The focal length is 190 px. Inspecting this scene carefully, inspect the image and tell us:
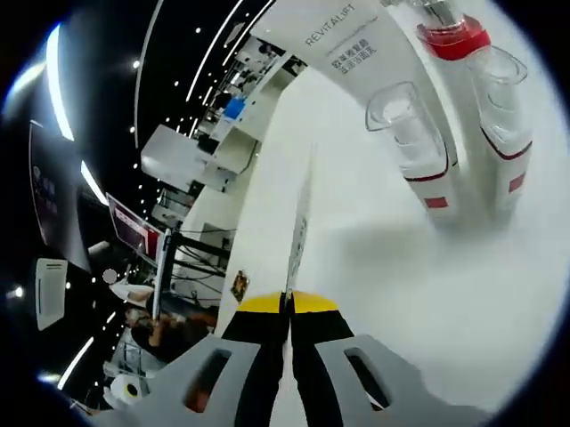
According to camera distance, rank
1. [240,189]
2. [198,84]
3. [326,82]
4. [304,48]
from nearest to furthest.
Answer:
1. [304,48]
2. [326,82]
3. [240,189]
4. [198,84]

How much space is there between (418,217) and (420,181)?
84 millimetres

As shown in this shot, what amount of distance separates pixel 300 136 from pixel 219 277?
1.695m

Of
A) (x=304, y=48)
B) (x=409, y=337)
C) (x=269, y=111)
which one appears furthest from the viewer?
(x=269, y=111)

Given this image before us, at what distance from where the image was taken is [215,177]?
4.248 metres

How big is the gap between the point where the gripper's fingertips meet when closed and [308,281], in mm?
110

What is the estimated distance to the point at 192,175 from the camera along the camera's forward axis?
4085 mm

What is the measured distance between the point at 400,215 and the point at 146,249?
792 mm

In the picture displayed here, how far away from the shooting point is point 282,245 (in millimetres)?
309

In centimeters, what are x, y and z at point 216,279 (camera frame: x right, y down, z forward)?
(-68.7, 68.7, 168.0)

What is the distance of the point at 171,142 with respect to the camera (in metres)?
3.833

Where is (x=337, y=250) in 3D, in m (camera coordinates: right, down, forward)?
(0.060, 0.047, 0.213)

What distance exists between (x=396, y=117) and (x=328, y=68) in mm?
43

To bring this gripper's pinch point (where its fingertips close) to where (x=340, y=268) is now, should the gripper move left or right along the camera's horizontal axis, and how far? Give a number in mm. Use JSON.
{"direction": "right", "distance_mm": 49}

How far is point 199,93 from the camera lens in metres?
4.462

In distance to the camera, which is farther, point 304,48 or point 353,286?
point 353,286

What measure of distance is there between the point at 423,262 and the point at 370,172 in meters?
0.128

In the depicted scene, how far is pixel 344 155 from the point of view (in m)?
0.268

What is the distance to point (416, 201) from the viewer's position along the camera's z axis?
0.152m

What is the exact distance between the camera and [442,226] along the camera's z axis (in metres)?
0.121

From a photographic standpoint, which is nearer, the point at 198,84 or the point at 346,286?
the point at 346,286

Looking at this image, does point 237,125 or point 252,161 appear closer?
point 237,125

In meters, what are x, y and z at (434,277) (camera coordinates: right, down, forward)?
(0.121, 0.055, 0.112)

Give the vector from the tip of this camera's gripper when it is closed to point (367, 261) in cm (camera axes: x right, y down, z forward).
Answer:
(7.1, -0.3, 4.7)

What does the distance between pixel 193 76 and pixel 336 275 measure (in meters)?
5.977

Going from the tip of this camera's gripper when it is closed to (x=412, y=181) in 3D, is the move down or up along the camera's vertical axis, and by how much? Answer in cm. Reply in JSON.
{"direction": "up", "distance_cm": 7.1}

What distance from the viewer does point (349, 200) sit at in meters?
0.228
